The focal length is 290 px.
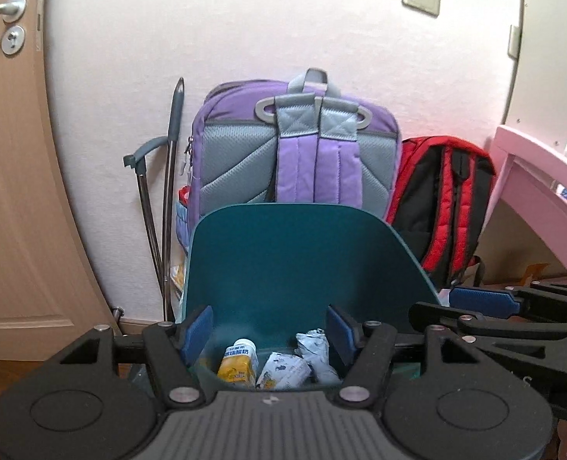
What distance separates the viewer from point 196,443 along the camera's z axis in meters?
0.04

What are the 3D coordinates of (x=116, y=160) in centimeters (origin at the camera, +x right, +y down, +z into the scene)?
(-35.1, -15.0, 52.9)

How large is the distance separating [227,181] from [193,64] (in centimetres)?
25.6

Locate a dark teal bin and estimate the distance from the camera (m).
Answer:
[300,253], 0.384 m

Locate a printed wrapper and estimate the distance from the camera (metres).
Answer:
(283, 373), 0.388 metres

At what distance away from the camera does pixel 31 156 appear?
14.92 inches

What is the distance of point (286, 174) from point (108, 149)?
410mm

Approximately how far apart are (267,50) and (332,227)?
1.100 ft

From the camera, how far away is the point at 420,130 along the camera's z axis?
21.39 inches

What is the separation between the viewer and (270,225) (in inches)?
14.01

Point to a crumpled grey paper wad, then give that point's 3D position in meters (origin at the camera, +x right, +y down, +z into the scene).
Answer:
(314,348), at (0.051, 0.190, 0.439)

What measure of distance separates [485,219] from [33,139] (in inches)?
38.60

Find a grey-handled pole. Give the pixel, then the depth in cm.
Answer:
(169, 199), 53.2 cm

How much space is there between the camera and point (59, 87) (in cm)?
40.8

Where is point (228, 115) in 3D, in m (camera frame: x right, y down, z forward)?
(-0.068, -0.146, 0.343)

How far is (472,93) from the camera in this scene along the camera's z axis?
49.0cm

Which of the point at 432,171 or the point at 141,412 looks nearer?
the point at 141,412

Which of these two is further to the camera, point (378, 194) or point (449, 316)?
point (378, 194)

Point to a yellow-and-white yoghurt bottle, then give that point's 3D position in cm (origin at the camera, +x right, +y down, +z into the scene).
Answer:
(239, 365), at (-6.1, 19.4, 37.8)

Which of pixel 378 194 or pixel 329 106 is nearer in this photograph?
pixel 329 106

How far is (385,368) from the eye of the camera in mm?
70

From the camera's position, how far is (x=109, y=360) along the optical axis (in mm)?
65
